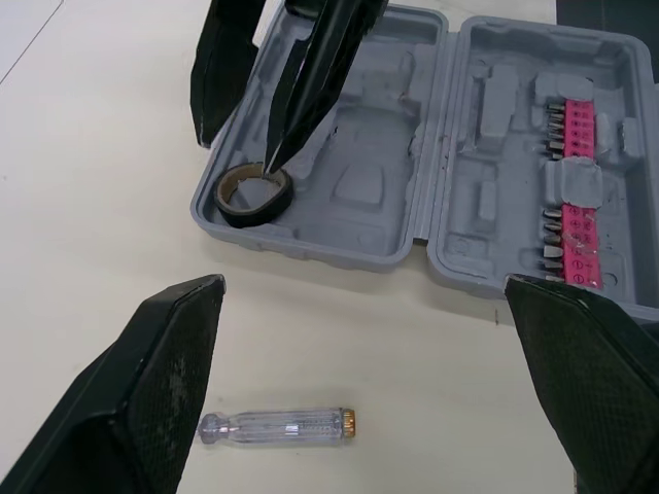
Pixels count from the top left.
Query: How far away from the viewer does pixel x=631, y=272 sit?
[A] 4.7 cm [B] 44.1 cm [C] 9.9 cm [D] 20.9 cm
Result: D
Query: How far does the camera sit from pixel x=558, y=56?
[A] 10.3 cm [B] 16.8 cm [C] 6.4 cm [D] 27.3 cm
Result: D
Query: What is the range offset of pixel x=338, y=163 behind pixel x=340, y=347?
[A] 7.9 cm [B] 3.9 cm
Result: B
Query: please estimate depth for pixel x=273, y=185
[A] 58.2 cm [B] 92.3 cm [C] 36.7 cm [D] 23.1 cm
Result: D
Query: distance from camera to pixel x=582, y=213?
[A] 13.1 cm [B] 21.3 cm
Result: B
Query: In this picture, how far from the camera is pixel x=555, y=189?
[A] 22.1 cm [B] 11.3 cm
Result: A
